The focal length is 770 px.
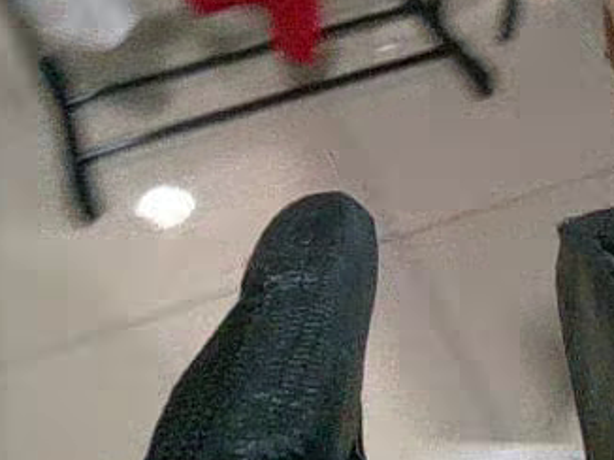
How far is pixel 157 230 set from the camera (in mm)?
1078

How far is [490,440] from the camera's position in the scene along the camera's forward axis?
33.80 inches

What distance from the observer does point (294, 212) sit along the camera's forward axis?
0.323 feet

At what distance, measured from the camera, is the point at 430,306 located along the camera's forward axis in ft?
3.164

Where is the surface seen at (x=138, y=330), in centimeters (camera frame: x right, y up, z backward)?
(-20.1, -12.1, -98.4)

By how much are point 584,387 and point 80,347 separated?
0.952 m

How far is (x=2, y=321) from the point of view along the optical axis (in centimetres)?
101.4

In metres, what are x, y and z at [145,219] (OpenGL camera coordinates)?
(-0.217, 0.016, -1.096)

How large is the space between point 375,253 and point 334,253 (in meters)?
0.021

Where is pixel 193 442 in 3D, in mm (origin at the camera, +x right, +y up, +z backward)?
(-8, -16, -61)

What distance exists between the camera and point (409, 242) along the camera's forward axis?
102.6cm

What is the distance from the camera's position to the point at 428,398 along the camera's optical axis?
0.896 m

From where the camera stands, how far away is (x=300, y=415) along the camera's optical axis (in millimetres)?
61

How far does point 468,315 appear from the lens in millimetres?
952
